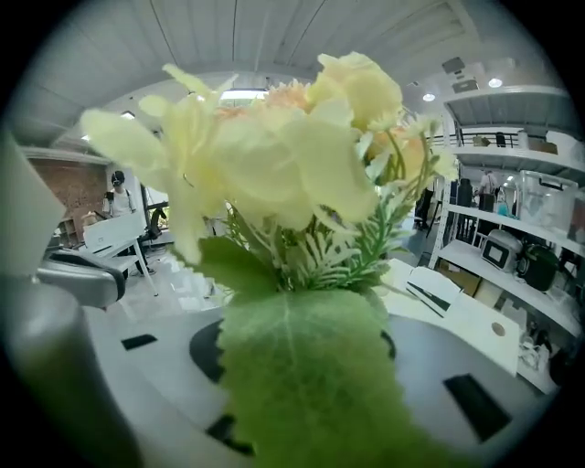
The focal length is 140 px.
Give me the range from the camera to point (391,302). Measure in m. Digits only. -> 0.320
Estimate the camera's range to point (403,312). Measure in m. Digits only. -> 0.279
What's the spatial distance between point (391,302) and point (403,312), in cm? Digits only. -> 4.6
